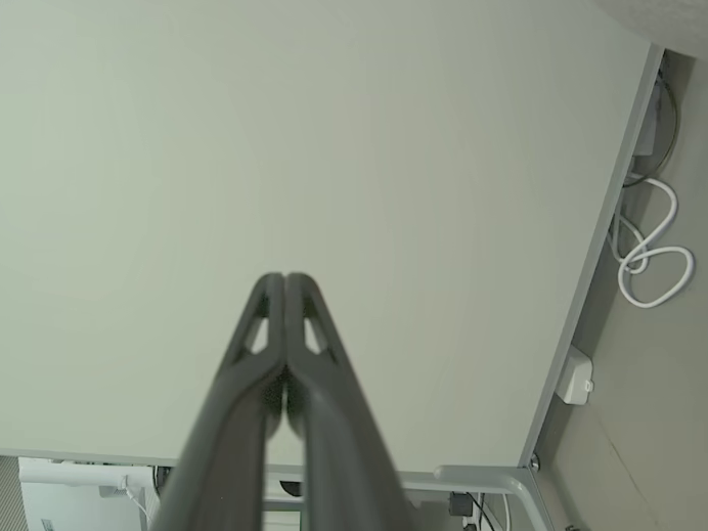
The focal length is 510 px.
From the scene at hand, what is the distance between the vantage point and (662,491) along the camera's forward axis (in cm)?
76.7

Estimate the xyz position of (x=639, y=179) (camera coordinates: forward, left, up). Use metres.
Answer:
(0.820, -0.436, 0.132)

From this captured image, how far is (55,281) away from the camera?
78.2 cm

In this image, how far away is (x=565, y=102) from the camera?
28.20 inches

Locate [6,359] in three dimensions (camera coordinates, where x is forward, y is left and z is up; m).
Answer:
(0.853, 0.643, -0.176)

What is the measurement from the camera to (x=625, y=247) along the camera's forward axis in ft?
2.847

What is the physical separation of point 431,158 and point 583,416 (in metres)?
0.588

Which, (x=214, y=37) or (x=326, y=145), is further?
(x=326, y=145)

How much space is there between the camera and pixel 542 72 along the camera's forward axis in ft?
2.274

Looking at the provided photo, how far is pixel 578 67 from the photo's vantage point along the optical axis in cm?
69.4

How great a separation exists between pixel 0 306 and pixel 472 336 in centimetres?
82.1

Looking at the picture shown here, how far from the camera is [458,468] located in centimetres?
106.5

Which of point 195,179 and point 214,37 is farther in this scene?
point 195,179

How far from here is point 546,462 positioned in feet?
3.668

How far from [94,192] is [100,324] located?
0.817 ft

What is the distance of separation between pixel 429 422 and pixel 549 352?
257mm

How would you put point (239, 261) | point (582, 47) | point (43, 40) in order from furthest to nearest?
1. point (239, 261)
2. point (582, 47)
3. point (43, 40)

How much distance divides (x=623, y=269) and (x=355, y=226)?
439 millimetres

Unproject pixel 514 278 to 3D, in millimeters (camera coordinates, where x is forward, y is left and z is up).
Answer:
(848, -255, -21)

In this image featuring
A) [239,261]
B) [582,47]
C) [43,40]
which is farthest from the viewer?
[239,261]

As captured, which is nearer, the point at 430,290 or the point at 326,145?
the point at 326,145

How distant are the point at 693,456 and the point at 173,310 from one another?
2.579 ft

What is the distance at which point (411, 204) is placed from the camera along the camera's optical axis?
76.9 cm
